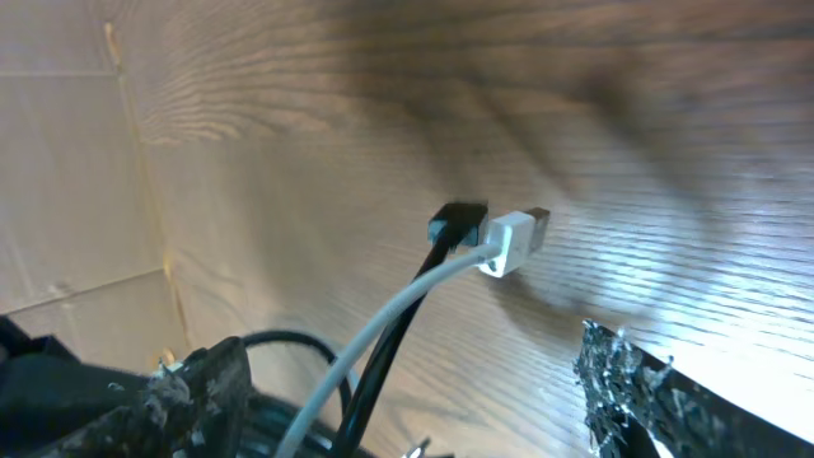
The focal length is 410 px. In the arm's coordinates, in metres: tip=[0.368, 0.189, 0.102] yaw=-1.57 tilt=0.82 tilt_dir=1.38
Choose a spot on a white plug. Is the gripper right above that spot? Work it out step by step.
White plug: pixel (515, 230)
Spot straight below the gripper: (605, 258)
Gap right in the image ≈ -0.022 m
Gap up in the image ≈ 0.014 m
Image right, in the arm's axes = (cos(yaw), sin(yaw)) = (cos(-1.57), sin(-1.57)) = (0.001, -1.000)
Image up, in the arm's axes = (-sin(yaw), cos(yaw)) = (1.000, 0.001)
Move = gap right × image right + gap up × image up = -0.022 × (0.001, -1.000) + 0.014 × (1.000, 0.001) = (0.014, 0.022) m
New position = tip + move = (0.368, 0.189) + (0.014, 0.022) = (0.382, 0.211) m
Length of the move = √(0.014² + 0.022²) = 0.026 m
Lined up (within 0.02 m)? 0.026 ≥ 0.02, so no
